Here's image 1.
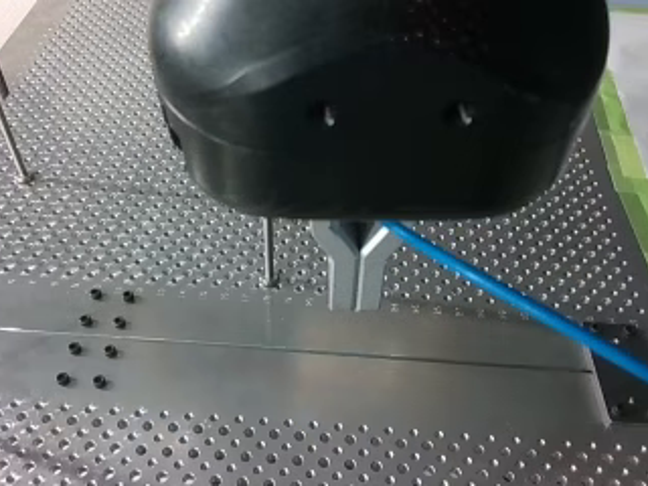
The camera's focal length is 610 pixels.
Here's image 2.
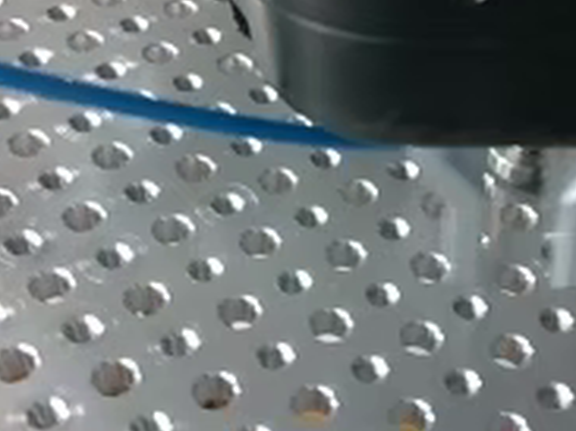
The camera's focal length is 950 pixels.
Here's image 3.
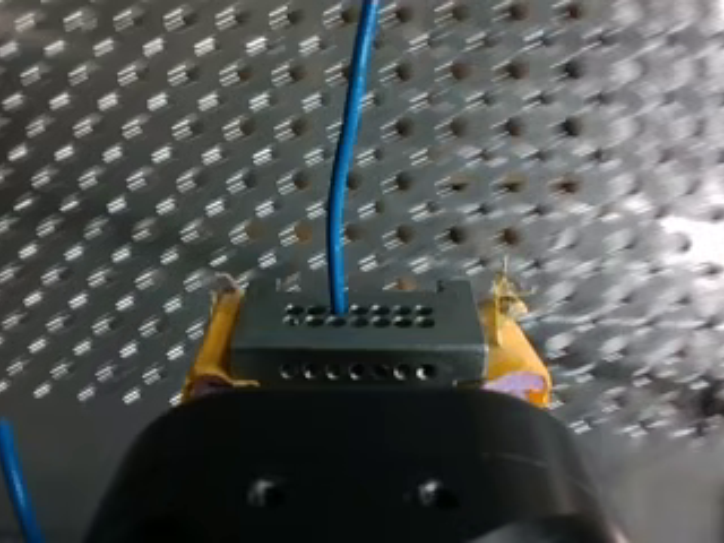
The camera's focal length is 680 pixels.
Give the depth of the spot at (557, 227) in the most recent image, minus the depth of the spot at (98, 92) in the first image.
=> -0.545 meters.
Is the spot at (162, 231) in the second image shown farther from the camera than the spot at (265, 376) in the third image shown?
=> Yep.
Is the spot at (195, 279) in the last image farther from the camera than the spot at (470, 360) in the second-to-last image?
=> Yep.
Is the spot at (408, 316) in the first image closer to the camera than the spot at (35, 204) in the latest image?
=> Nope.
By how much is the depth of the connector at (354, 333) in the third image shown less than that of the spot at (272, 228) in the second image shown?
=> 0.114 meters.
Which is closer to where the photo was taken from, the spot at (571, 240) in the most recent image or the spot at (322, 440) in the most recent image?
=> The spot at (322, 440) in the most recent image.
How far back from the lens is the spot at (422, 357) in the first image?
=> Approximately 0.539 meters.
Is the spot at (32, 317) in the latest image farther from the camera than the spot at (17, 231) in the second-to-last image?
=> Yep.
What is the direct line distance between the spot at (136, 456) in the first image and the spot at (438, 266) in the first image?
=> Approximately 0.328 meters.
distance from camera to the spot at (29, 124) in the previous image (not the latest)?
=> Approximately 0.249 meters.
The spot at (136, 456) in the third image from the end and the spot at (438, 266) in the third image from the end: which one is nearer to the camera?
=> The spot at (136, 456) in the third image from the end.
